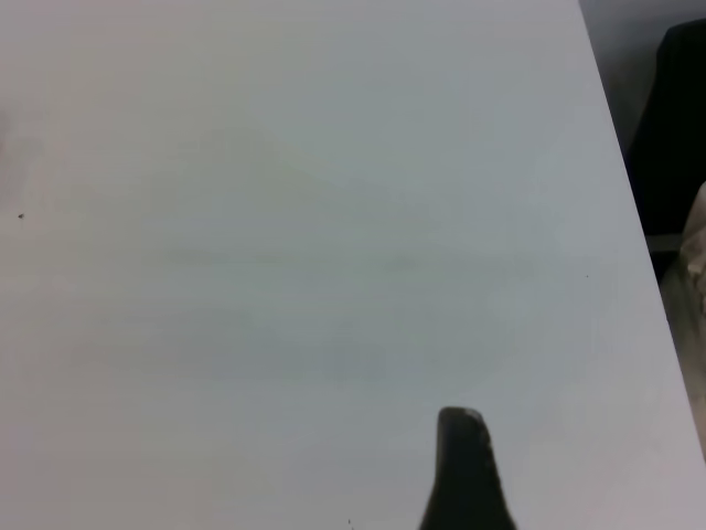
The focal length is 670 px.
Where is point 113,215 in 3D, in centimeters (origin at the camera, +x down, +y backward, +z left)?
(-4.4, -54.6, 18.9)

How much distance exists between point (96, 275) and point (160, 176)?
103mm

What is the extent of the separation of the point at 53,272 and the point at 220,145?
6.82 inches

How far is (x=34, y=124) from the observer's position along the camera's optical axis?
1.926ft

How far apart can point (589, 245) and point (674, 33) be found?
19.58 inches

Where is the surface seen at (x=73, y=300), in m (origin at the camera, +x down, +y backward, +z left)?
(0.023, -0.507, 0.205)

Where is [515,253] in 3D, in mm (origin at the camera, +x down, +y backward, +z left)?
(-14, -549, -138)

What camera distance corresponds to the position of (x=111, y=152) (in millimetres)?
576

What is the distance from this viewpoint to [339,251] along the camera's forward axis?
54.2 centimetres

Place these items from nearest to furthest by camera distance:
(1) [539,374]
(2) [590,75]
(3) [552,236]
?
1. (1) [539,374]
2. (3) [552,236]
3. (2) [590,75]

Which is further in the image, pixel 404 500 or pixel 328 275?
pixel 328 275

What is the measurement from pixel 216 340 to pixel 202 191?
137 mm

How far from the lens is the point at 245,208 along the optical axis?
0.56 meters

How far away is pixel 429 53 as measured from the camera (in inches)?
25.83

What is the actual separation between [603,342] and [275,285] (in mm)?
255

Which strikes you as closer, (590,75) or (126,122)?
(126,122)

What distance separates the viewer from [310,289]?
0.52 metres

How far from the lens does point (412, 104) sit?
0.62 metres

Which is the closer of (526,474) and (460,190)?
(526,474)

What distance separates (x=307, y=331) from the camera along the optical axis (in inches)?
19.88

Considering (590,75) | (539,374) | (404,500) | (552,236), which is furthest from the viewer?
(590,75)

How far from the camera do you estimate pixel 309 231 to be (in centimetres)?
55.0

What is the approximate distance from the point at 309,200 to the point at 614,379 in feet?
0.91
